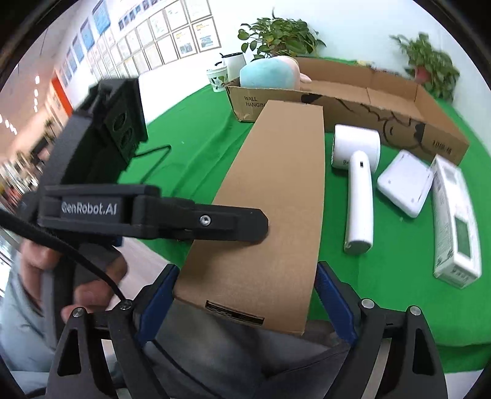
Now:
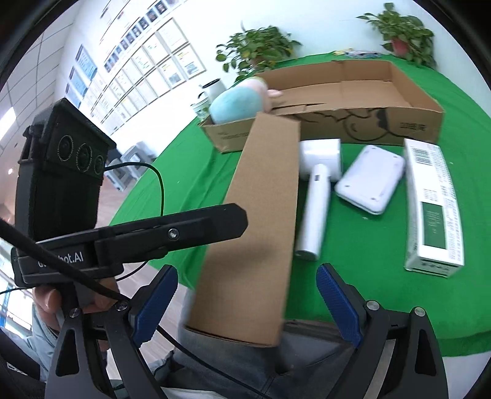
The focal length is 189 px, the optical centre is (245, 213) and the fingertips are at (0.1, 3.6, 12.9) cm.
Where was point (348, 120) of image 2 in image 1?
[389, 122]
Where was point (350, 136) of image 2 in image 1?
[385, 138]
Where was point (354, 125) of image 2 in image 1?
[392, 129]
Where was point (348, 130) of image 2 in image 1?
[385, 132]
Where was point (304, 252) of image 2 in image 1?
[359, 242]
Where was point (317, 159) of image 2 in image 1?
[357, 146]
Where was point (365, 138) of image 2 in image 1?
[397, 144]
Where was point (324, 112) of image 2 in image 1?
[370, 107]
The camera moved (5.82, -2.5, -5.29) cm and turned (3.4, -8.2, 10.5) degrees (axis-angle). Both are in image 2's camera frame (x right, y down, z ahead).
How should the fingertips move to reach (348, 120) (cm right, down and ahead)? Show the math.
Same point in image 1: (389, 122)
Lens distortion: too large to triangulate
Depth ≈ 22.4 cm
Right of the camera ≈ 15.2 cm
Down from the camera ≈ -13.8 cm
Offset = (right, down, depth) - fingertips = (15.2, -13.8, 22.4) - (0.1, 3.6, 12.9) = (15.1, -17.4, 9.5) cm
If I closed now, would that point be between the fingertips? no
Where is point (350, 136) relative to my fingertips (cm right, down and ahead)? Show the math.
Same point in image 1: (385, 138)
Lens distortion: too large to triangulate
Depth ≈ 24.8 cm
Right of the camera ≈ 16.6 cm
Down from the camera ≈ -12.2 cm
Offset = (right, down, depth) - fingertips = (16.6, -12.2, 24.8) - (0.1, 3.6, 12.9) = (16.5, -15.8, 11.9) cm
If I closed now, would that point be between the fingertips? no
